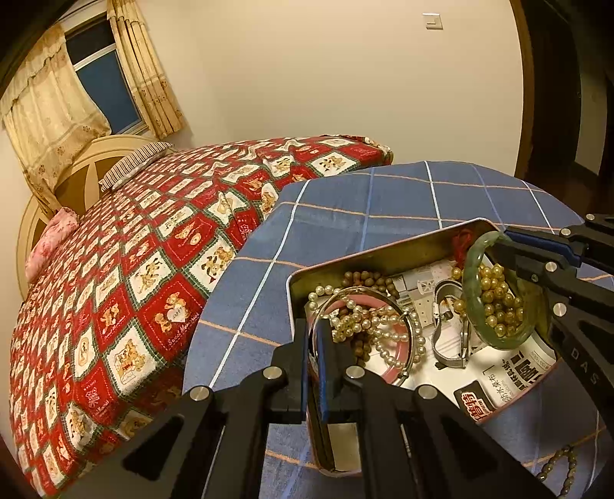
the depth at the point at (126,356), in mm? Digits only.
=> 226
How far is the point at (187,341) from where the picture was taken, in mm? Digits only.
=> 254
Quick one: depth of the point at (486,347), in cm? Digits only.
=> 14.3
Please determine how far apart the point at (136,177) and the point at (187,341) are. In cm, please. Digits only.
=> 157.4
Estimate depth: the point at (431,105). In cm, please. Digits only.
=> 92.5
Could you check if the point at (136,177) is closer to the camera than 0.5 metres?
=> No.
